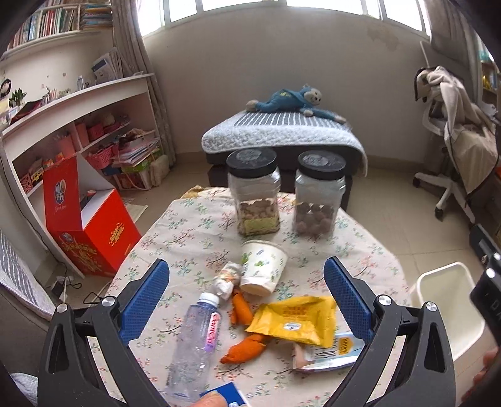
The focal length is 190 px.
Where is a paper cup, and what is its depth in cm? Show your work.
Position in the image: (263, 259)
Edge pixels: (242, 263), (281, 273)
Span in the image = √((281 − 242)² + (273 − 263)²) = 40 px
Actual span ≈ 6.5 cm
Depth = focal length × actual span ÷ span in the image = 190 × 6.5 ÷ 40 = 30.9 cm
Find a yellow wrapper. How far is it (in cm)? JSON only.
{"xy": [303, 320], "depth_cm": 22.9}
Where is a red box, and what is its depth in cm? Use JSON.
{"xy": [96, 236], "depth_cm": 52.1}
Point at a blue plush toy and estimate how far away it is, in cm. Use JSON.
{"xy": [303, 100], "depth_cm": 76.8}
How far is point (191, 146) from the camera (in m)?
1.32
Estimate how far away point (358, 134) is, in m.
1.02
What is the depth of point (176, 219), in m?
0.48
